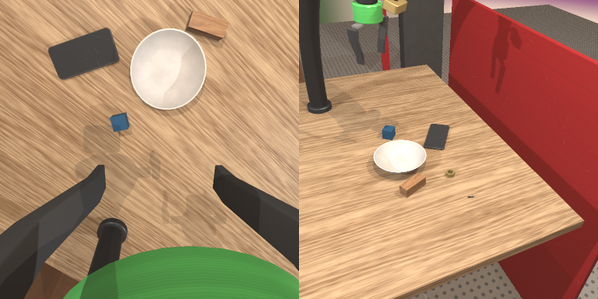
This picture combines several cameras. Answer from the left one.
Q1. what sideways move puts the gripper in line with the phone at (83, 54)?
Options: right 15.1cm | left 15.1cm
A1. left 15.1cm

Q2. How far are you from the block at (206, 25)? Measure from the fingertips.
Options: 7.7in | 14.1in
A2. 14.1in

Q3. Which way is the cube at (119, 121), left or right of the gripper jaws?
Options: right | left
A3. left

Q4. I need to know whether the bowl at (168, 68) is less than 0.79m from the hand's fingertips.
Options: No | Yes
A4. Yes

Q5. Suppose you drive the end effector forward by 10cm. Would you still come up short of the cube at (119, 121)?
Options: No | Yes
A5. Yes

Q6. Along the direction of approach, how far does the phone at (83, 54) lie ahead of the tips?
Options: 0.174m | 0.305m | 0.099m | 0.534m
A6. 0.305m

